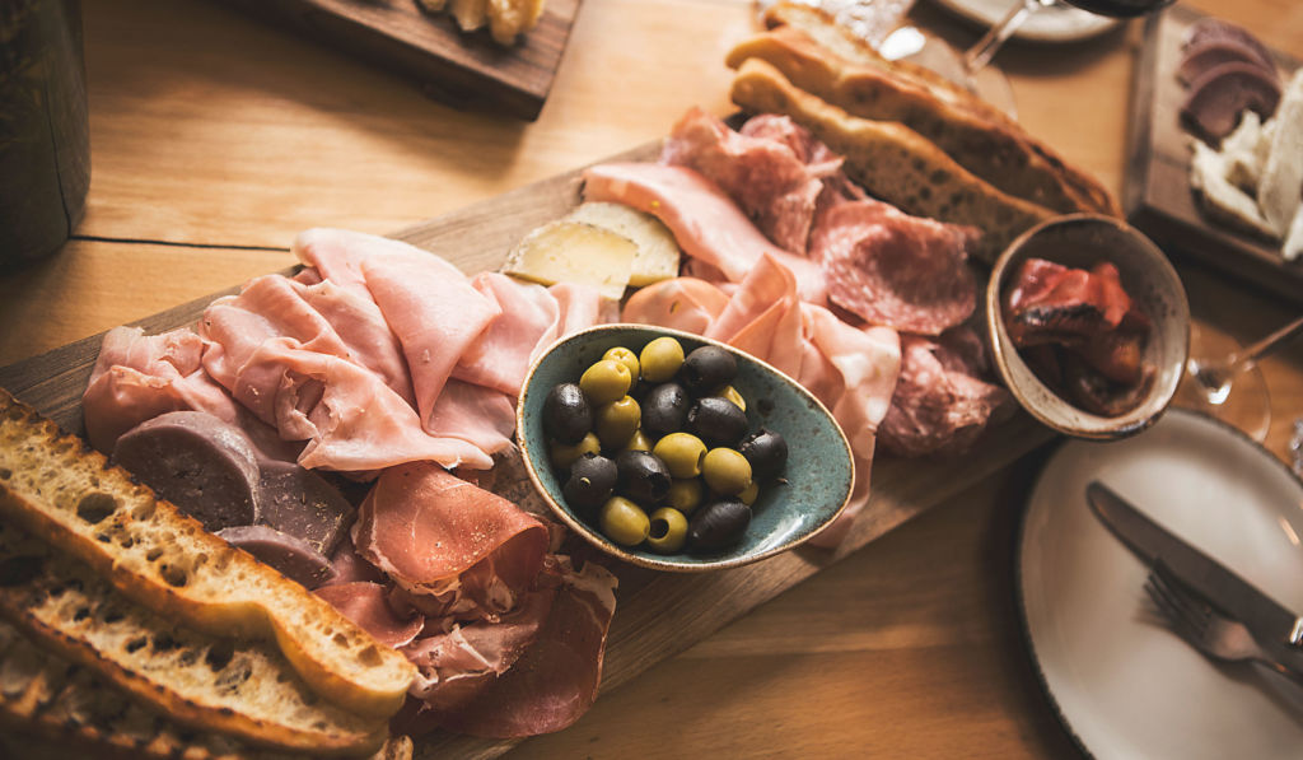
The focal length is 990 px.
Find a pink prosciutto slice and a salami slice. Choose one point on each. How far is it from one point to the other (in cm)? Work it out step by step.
Pink prosciutto slice: pixel (699, 218), depth ≈ 41.0 cm
Salami slice: pixel (896, 266), depth ≈ 43.5 cm
Offset across the image ≈ 8.9 cm
Depth offset = 43.5 − 41.0 = 2.5 cm
Straight-line distance = √(offset across the image² + depth offset²) = √(8.9² + 2.5²) = 9.2 cm
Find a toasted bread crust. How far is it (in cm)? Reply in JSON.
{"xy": [892, 161], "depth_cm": 45.5}
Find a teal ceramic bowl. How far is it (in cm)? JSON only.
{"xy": [764, 409], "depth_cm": 35.9}
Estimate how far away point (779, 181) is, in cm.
43.6
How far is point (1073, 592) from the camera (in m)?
0.413
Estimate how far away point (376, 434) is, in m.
0.324
